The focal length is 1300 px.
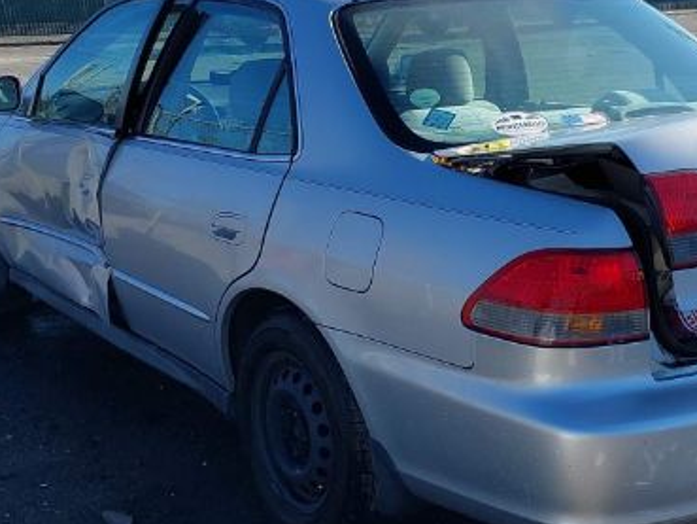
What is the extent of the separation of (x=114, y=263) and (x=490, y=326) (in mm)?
2171

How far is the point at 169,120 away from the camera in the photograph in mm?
4674

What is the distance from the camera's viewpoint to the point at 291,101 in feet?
13.2

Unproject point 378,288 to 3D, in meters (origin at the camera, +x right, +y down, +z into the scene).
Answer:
(0.08, 0.07, 3.40)

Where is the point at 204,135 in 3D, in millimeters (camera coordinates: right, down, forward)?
(-483, -429, 4447)

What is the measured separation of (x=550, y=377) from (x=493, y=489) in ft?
1.10

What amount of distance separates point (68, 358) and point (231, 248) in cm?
211

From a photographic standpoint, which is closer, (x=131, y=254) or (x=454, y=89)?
(x=454, y=89)

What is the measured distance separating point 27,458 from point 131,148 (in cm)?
119

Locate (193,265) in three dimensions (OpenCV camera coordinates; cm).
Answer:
(-50, 1, 430)

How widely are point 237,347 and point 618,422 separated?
5.17ft

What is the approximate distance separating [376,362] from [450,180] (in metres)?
0.52

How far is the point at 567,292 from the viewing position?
301cm

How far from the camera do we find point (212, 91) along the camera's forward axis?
4512 millimetres

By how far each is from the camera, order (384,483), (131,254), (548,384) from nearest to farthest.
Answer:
1. (548,384)
2. (384,483)
3. (131,254)

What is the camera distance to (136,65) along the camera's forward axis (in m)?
4.91

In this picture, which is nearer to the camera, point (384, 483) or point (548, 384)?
point (548, 384)

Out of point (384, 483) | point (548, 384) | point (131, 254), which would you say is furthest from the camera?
point (131, 254)

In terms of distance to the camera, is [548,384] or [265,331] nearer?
[548,384]

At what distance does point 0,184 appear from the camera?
5.93 m

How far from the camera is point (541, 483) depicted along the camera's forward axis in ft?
10.00

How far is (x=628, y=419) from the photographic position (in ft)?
9.83

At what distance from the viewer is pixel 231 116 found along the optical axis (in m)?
4.34
